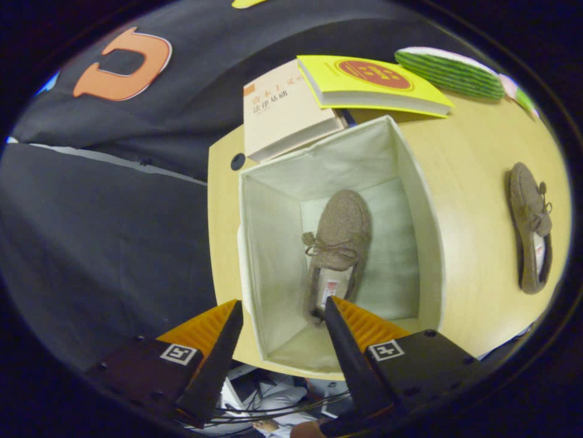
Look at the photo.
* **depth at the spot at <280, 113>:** 30.4 centimetres.
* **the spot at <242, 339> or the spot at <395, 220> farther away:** The spot at <242, 339>.
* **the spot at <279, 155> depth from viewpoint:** 33.1 centimetres.
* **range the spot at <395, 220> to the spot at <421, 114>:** 26.2 centimetres.
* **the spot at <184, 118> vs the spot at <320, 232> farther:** The spot at <184, 118>.
